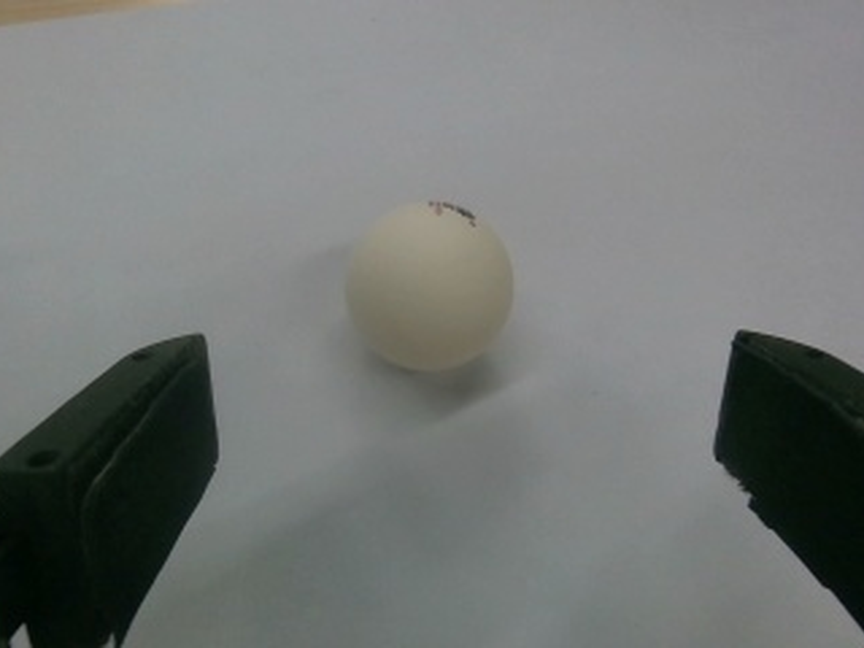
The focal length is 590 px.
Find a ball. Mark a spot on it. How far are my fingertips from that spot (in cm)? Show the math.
Where the fingertips would meet: at (461, 357), depth: about 11.2 cm
Ball: at (430, 287), depth: about 12.3 cm
Ahead = object depth - fingertip depth = 12.3 - 11.2 = 1.1 cm
Right of the fingertips: about -0.5 cm
Down from the fingertips: about -1.4 cm
Distance = sqrt(ahead^2 + right^2 + down^2) = sqrt(1.1^2 + (-0.5)^2 + (-1.4)^2) = 1.8 cm
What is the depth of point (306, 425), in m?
0.137
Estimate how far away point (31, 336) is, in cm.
14.3
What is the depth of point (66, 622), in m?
0.063
